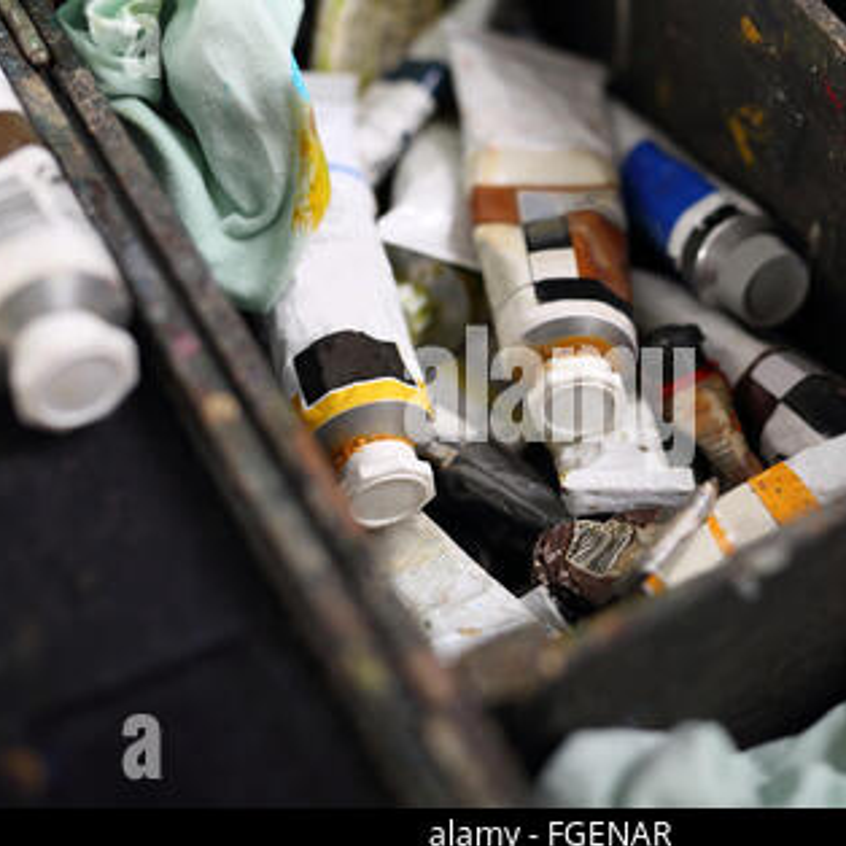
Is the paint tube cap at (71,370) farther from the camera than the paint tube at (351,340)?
nope

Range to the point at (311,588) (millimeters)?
343mm

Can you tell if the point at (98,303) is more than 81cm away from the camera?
nope

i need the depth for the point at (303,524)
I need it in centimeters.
35.1cm

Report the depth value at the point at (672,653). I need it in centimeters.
35.6cm

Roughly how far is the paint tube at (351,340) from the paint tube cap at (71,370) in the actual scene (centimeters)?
9.5cm

